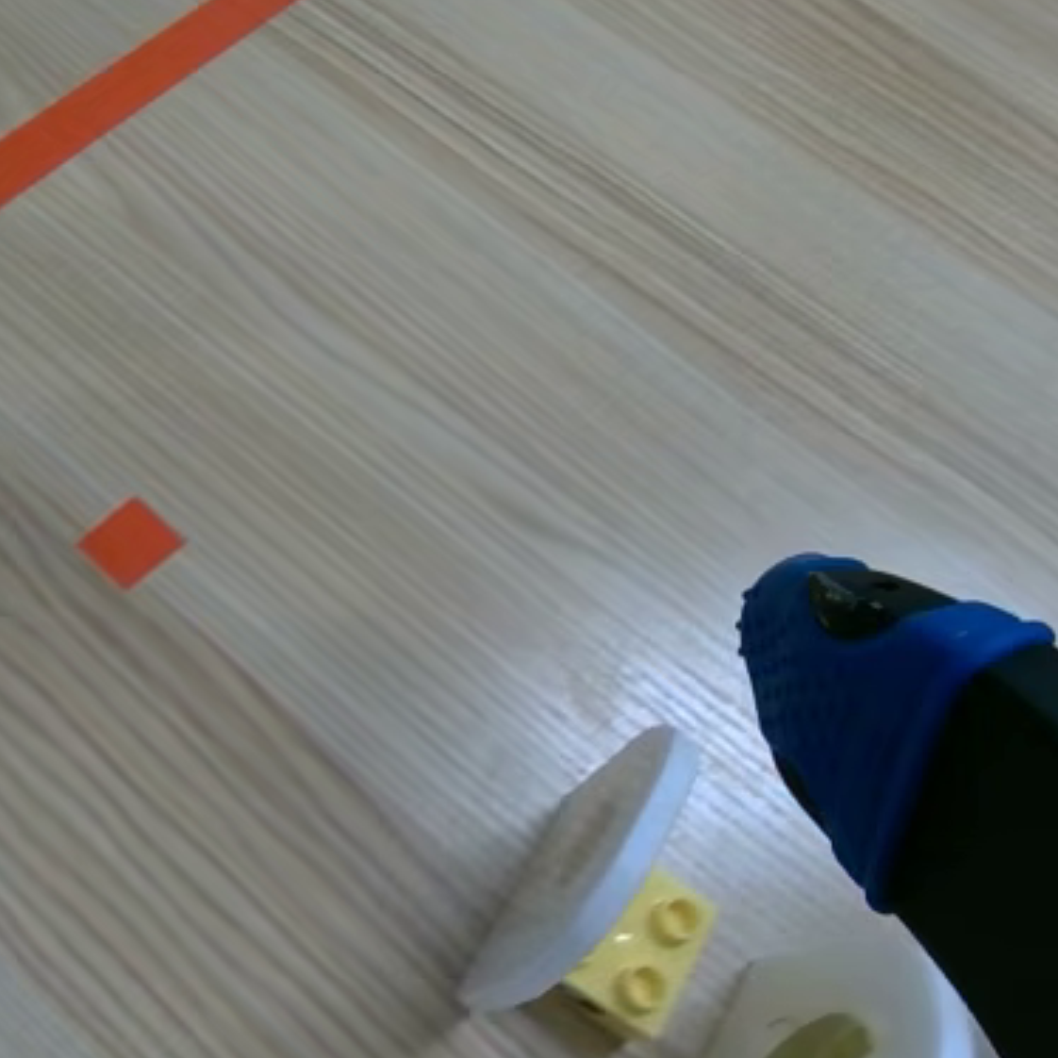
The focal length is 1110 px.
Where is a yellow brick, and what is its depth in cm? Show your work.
Location: (635, 974)
Edges: (601, 1019), (701, 897)
Size in the image = √((701 − 601)² + (1019 − 897)²) = 158 px
Real size ≈ 3.3 cm
Distance = focal length × real size ÷ size in the image = 1110 × 3.3 ÷ 158 = 23.2 cm
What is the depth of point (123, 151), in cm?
33.3
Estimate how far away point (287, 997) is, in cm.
24.2
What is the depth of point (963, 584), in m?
0.30
